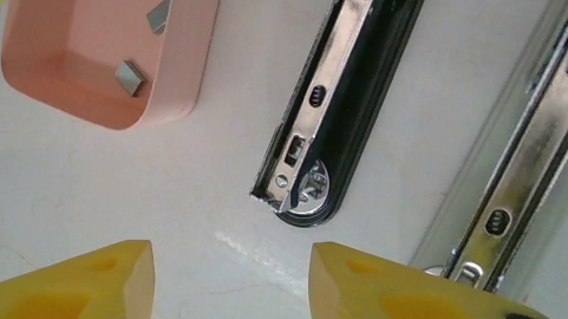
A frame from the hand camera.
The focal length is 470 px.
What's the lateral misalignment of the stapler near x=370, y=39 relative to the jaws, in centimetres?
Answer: Looks like 5.5 cm right.
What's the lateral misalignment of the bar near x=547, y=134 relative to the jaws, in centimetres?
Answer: Looks like 9.6 cm right.
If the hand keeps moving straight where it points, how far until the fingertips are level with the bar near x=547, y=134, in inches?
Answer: 2.1 in forward.
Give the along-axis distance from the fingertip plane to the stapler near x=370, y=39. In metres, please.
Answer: Around 0.106 m to go.
